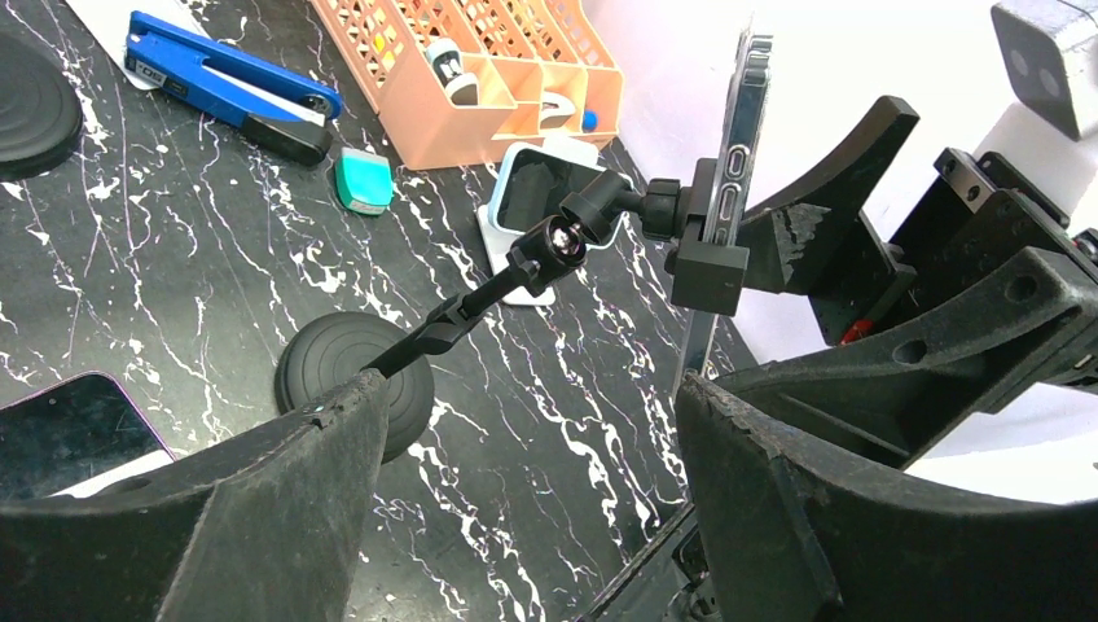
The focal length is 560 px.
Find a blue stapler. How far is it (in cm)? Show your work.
Pixel: (241, 90)
Edge pixels: (215, 117), (242, 53)
Size in pixels = sqrt((242 - 215)^2 + (117 - 53)^2) = 69 px
True size ≈ 5.5 cm
Depth = focal length * true size / size in pixels = 560 * 5.5 / 69 = 44.6 cm
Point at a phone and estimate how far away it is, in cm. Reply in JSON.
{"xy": [82, 441], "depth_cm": 29.0}
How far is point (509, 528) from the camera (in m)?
0.43
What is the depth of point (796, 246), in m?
0.27
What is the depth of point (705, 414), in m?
0.12
